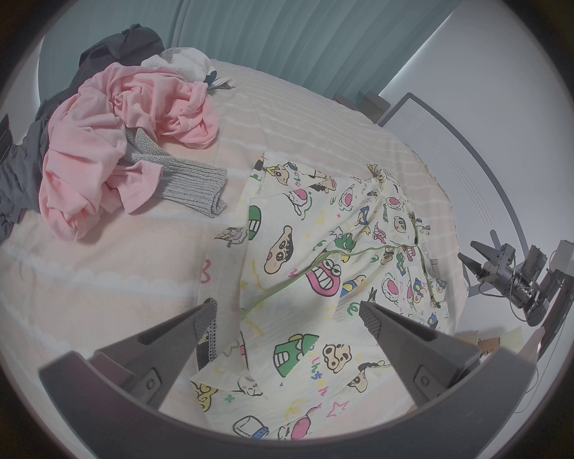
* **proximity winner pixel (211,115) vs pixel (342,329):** Pixel (342,329).
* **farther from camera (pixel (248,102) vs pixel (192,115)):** Pixel (248,102).
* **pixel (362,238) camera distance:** 232mm.
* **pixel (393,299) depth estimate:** 202mm.
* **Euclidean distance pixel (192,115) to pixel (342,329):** 347mm.
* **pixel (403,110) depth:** 862mm.
